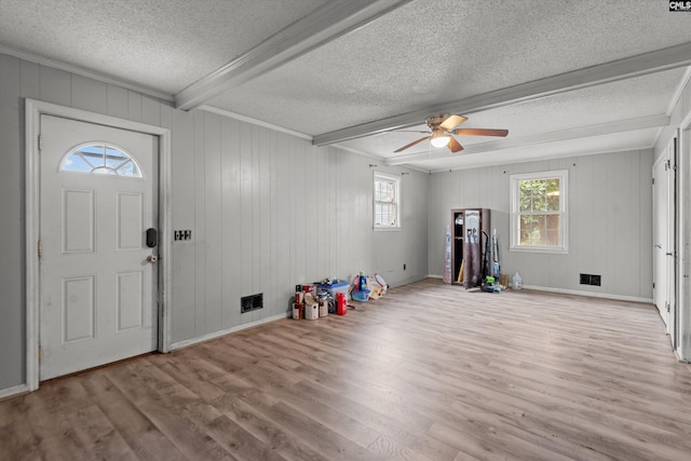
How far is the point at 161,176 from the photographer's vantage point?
3.25m

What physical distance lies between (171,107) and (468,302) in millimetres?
4818

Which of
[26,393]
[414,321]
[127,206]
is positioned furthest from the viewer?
[414,321]

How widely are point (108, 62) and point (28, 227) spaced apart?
4.64 feet

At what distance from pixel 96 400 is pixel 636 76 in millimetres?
4703

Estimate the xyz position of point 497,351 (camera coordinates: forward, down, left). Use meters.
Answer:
(3.22, 1.18, -1.48)

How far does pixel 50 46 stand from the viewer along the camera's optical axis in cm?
239

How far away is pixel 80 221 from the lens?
2.78 m

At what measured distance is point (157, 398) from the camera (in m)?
2.37

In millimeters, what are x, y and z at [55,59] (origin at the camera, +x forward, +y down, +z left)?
(2576, -1331, 2262)

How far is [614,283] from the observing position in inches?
216

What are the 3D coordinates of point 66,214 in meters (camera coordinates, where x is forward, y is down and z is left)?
(2.71, -0.13, 2.29)

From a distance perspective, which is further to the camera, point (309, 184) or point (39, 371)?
point (309, 184)

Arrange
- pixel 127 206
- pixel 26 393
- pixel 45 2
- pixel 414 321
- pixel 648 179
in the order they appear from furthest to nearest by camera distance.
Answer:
pixel 648 179
pixel 414 321
pixel 127 206
pixel 26 393
pixel 45 2

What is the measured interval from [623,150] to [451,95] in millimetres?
4032

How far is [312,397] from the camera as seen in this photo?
7.77ft

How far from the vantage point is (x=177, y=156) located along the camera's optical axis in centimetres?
337

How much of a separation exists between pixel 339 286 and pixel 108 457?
3401 mm

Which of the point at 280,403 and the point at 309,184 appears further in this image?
the point at 309,184

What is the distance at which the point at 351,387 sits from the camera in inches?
99.7

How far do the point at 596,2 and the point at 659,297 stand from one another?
4596 millimetres

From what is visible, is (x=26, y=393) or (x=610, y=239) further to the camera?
(x=610, y=239)

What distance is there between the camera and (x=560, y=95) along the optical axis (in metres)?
3.29
